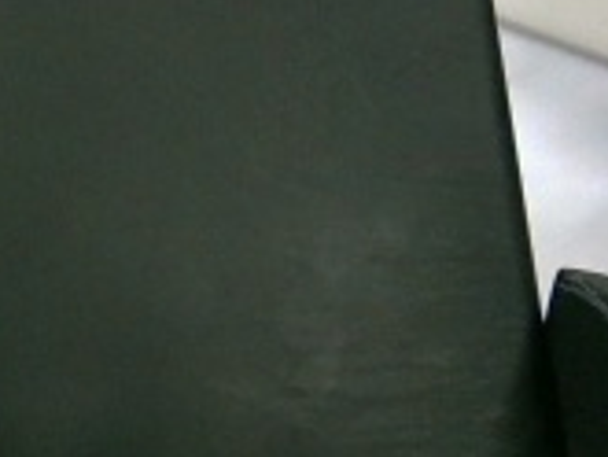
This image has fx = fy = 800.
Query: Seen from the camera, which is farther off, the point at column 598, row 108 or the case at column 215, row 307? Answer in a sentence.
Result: Ranking the point at column 598, row 108 and the case at column 215, row 307 by depth, the farther comes out as the point at column 598, row 108.
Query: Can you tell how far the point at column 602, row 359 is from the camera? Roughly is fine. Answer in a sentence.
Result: The range from the camera to the point at column 602, row 359 is 9 cm.
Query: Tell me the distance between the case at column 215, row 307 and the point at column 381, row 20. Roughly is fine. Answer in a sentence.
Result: The distance of the case at column 215, row 307 from the point at column 381, row 20 is about 5 cm.
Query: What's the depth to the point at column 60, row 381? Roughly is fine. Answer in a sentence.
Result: Along the camera's viewing axis, the point at column 60, row 381 is 9 cm out.
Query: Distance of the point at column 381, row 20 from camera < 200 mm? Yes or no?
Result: Yes
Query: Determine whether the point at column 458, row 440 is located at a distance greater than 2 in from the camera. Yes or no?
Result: Yes
